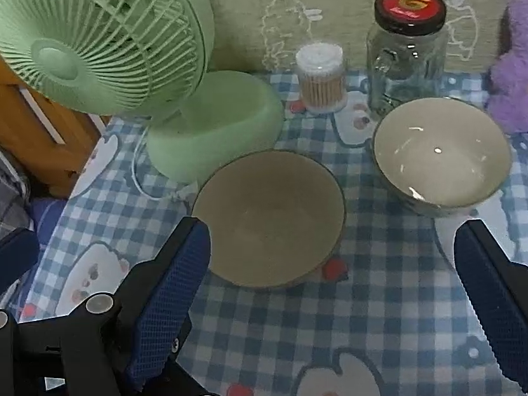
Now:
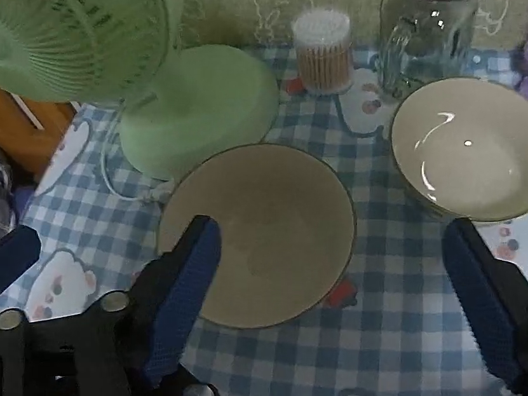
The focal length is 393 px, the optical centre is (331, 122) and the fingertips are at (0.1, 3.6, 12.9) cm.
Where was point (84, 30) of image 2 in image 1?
[140, 58]
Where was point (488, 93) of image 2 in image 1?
[453, 110]
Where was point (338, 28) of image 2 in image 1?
[333, 58]
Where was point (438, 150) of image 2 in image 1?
[414, 157]
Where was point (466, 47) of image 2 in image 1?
[438, 72]
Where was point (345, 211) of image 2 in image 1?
[337, 205]
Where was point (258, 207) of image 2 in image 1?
[268, 201]
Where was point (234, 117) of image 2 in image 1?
[247, 131]
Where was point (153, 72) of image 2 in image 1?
[190, 92]
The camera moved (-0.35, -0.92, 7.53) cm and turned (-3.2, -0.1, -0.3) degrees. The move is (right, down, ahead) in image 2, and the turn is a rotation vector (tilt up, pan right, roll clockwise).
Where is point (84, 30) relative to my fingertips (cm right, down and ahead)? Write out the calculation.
Match in image 1: (140, 58)
Lens distortion: too large to triangulate
Estimated depth ≈ 16.1 cm
Right of the camera ≈ -12.1 cm
Down from the camera ≈ -4.5 cm
Offset = (right, down, depth) - fingertips = (-12.1, -4.5, 16.1) - (0.1, 3.6, 12.9) = (-12.2, -8.1, 3.2) cm
Is that point where the fingertips would close? no
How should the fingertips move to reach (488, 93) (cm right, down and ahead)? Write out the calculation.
Match in image 1: (453, 110)
Lens distortion: too large to triangulate
Estimated depth ≈ 29.5 cm
Right of the camera ≈ 12.5 cm
Down from the camera ≈ -2.3 cm
Offset = (right, down, depth) - fingertips = (12.5, -2.3, 29.5) - (0.1, 3.6, 12.9) = (12.4, -5.9, 16.6) cm
Is that point where the fingertips would close? no
